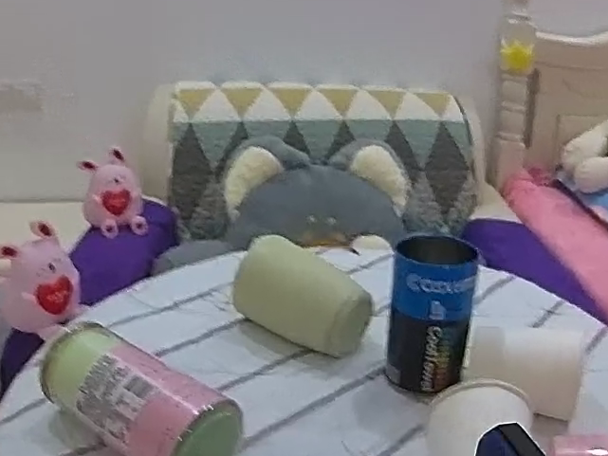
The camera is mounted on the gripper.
### Reading the photo as a north-up map, which of the pale green roll @ <287, 289> or the grey plush @ <314, 204> would you reach first when walking in from its northern edge?
the grey plush

### If only the left half of the picture were kept, would the blue metal cup @ <434, 281> be cropped out?
yes

### Scanning the photo from top to bottom, which of the grey plush @ <314, 204> or the pale green roll @ <287, 289> would you reach last?
the pale green roll

### Would `dist(the grey plush @ <314, 204>) > dist(the blue metal cup @ <434, 281>)` evaluate to true, with dist measured from the camera?
yes

### Cutting the photo along a vertical line between the blue metal cup @ <434, 281> and the pale green roll @ <287, 289>, which half, left or right, would the blue metal cup @ <434, 281> end up in?
right

